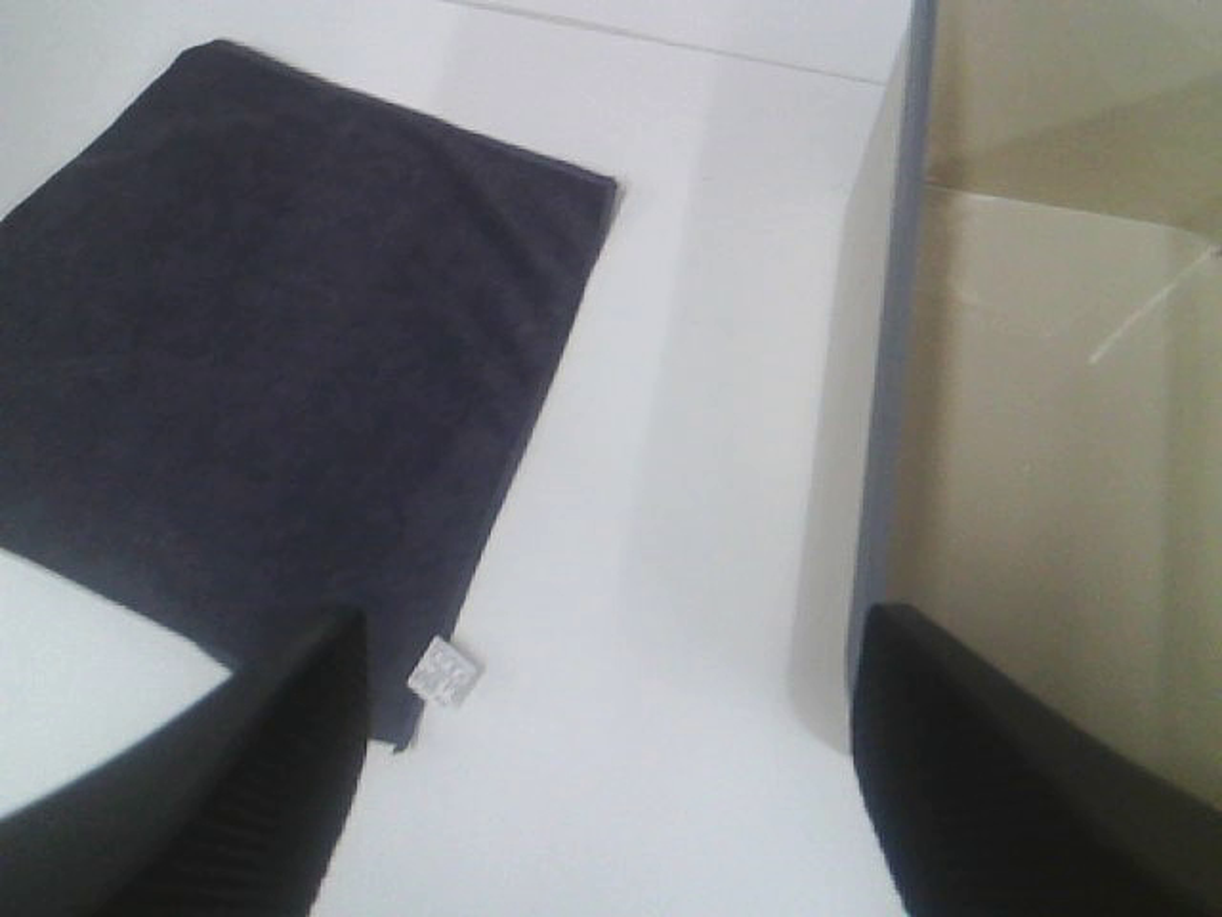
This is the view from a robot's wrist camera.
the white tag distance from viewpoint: 47.5 cm
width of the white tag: 2.9 cm
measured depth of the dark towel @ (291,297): 53.3 cm
